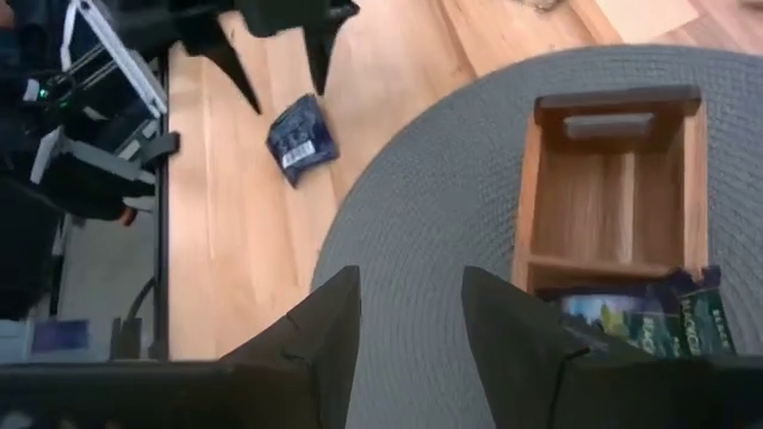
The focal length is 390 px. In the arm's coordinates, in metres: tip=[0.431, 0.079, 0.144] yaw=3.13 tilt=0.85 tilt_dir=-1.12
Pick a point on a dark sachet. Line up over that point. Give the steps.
Dark sachet: at (301, 142)
Going straight down, the gripper lands at: (505, 328)
Gap right in the image ≈ -0.150 m
Gap up in the image ≈ 0.158 m
Image right, in the arm's axes = (cos(yaw), sin(yaw)) = (cos(3.13), sin(3.13)) = (-1.000, 0.012)
Image up, in the arm's axes = (-sin(yaw), cos(yaw)) = (-0.012, -1.000)
Move = gap right × image right + gap up × image up = -0.150 × (-1.000, 0.012) + 0.158 × (-0.012, -1.000) = (0.148, -0.160) m
Goal = tip + move = (0.431, 0.079) + (0.148, -0.160) = (0.579, -0.081) m
Distance to move = √(0.148² + (-0.160)²) = 0.218 m
Lined up already (within 0.02 m)? 0.218 ≥ 0.02, so no
